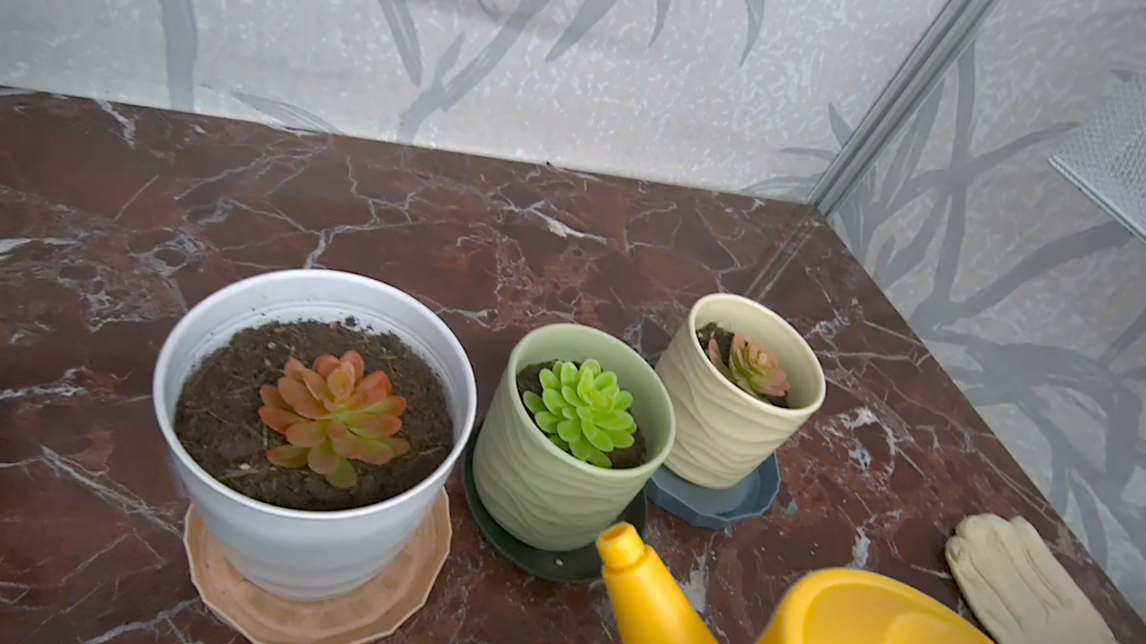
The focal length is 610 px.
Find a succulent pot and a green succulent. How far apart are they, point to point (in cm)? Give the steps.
Succulent pot: pixel (550, 497), depth: about 33.1 cm
Green succulent: pixel (580, 407), depth: about 34.1 cm
Difference in the image plane: about 4.9 cm
Depth difference = 34.1 - 33.1 = 1.0 cm
Distance = sqrt(difference in the image plane^2 + depth difference^2) = sqrt(4.9^2 + 1.0^2) = 5.0 cm
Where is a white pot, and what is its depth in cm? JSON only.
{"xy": [304, 553], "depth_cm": 24.0}
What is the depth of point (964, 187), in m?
0.73
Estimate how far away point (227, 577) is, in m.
0.30
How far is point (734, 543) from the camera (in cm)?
43.6
